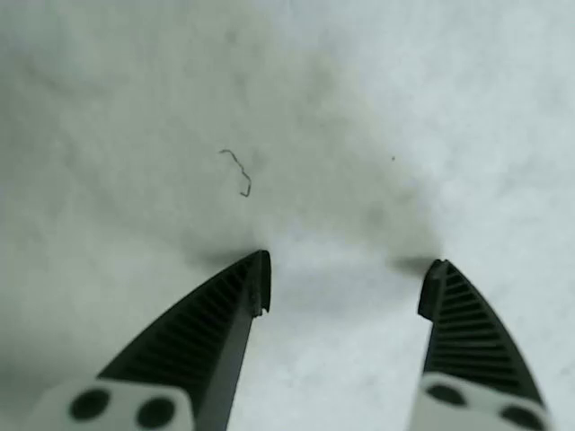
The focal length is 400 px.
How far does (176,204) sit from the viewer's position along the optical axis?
0.379 ft

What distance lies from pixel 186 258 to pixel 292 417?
0.07 metres

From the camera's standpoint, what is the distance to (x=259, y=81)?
104 millimetres

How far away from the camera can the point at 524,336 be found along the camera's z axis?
0.441 ft

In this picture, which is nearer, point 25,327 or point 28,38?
point 28,38

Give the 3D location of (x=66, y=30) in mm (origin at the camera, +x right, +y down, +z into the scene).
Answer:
(-55, -45, 98)

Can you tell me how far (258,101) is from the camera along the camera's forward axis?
0.346 feet

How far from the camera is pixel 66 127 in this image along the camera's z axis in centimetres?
10.7

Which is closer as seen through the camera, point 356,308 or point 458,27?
point 458,27

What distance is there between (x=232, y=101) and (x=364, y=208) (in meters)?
0.05

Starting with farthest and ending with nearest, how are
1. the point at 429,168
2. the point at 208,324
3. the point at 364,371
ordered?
the point at 364,371
the point at 429,168
the point at 208,324

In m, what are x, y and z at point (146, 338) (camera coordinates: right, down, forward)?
(-0.031, 0.026, 0.086)

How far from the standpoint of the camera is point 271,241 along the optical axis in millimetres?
121

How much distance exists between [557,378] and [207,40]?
156 mm

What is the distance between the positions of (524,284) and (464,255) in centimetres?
2.3

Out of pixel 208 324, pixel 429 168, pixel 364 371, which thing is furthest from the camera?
pixel 364 371

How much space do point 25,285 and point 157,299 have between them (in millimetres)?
40

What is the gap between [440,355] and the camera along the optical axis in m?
0.09

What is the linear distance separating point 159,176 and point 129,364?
52 millimetres

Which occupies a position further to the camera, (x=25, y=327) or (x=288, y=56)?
(x=25, y=327)

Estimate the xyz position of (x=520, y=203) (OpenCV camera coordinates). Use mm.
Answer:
(65, -4, 117)

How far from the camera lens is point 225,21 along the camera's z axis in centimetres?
9.8

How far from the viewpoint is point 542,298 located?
0.13 m
